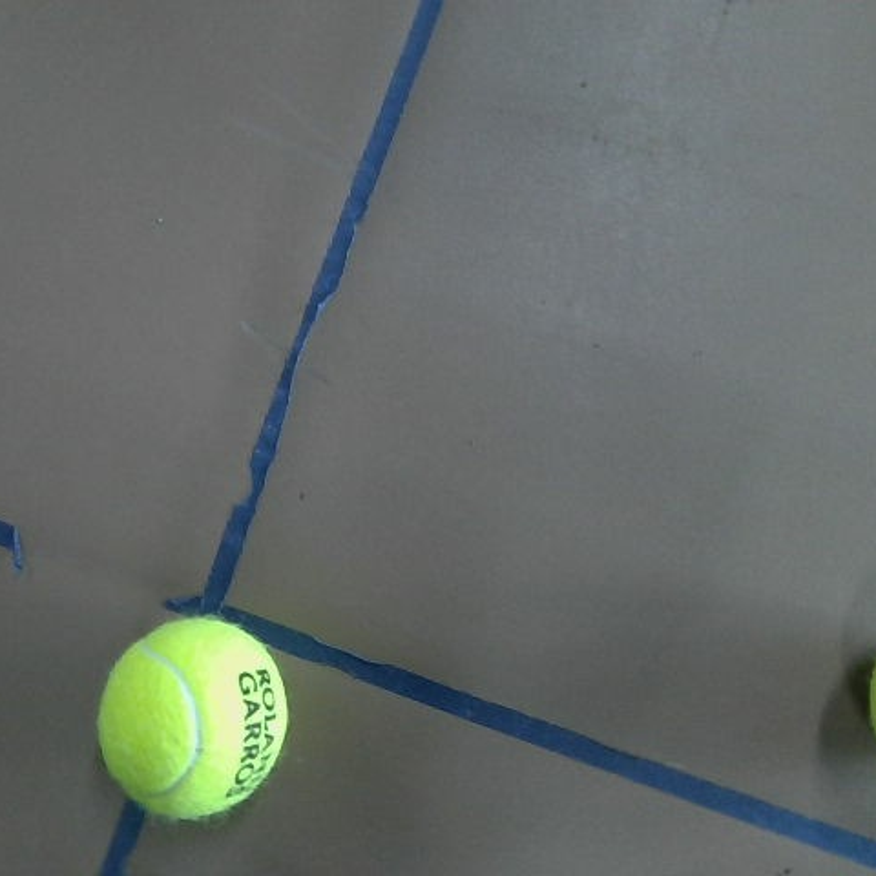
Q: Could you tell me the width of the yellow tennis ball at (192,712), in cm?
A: 6.7 centimeters.
